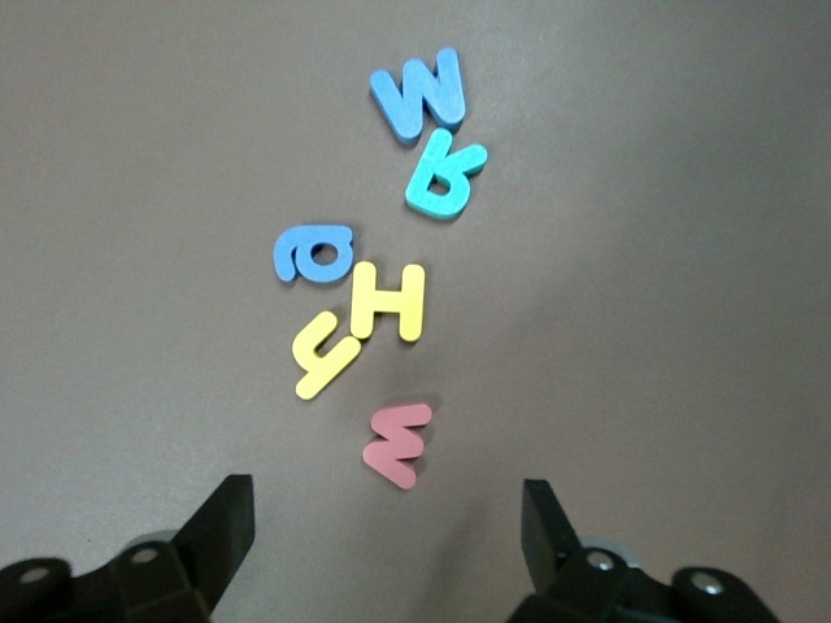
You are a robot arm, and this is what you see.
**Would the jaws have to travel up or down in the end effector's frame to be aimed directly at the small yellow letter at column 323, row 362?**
up

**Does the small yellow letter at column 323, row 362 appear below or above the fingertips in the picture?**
above

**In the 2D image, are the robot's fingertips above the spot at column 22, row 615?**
yes

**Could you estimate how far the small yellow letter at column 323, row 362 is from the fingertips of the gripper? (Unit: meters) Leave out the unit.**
0.068

